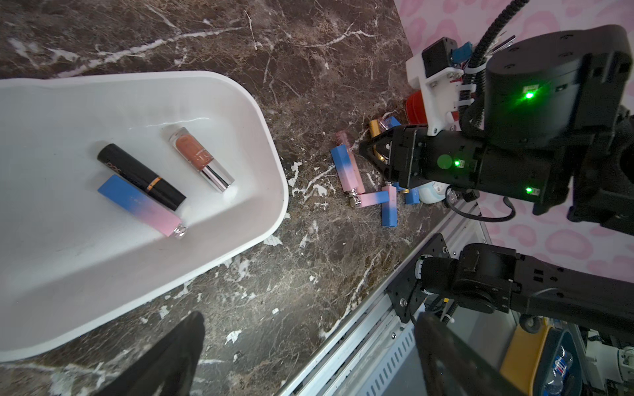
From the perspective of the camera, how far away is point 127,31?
242mm

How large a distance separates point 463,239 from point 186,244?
60.5cm

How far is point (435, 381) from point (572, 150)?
204 millimetres

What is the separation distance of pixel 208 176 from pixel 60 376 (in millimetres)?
199

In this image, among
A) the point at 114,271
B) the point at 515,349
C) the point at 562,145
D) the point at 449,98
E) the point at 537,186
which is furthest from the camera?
the point at 515,349

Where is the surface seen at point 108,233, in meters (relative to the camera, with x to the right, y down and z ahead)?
(-0.191, 0.033, 0.210)

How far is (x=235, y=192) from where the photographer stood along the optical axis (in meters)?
0.275

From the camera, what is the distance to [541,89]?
14.9 centimetres

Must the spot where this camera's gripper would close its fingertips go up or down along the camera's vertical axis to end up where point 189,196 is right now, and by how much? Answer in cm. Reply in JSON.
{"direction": "up", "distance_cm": 5.1}

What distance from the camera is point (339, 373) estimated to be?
12.72 inches

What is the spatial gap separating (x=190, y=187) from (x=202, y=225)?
42 millimetres

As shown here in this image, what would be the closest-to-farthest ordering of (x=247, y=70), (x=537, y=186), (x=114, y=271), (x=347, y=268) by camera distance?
1. (x=537, y=186)
2. (x=114, y=271)
3. (x=247, y=70)
4. (x=347, y=268)

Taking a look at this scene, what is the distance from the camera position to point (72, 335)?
144mm

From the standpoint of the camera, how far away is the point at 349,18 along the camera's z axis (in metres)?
0.438

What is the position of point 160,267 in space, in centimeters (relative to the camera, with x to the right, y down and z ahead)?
(-14.9, 6.6, 22.2)

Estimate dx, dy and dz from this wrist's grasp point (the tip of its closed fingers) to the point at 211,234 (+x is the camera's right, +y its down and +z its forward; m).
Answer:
(-0.111, -0.011, 0.155)

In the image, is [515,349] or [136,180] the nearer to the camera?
[136,180]

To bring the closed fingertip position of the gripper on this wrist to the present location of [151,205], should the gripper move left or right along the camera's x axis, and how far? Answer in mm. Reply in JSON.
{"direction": "left", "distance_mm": 152}

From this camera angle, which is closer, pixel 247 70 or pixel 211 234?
pixel 211 234

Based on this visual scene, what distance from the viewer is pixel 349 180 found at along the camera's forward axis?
1.162 feet

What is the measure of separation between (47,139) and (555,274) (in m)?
0.578

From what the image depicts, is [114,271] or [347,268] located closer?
[114,271]

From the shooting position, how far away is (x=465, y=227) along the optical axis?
56.3cm

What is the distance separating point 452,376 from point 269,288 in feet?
0.784

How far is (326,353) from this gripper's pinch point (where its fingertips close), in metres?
0.270

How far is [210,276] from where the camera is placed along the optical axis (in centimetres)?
25.2

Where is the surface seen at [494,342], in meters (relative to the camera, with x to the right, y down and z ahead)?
(0.456, 0.336, 0.545)
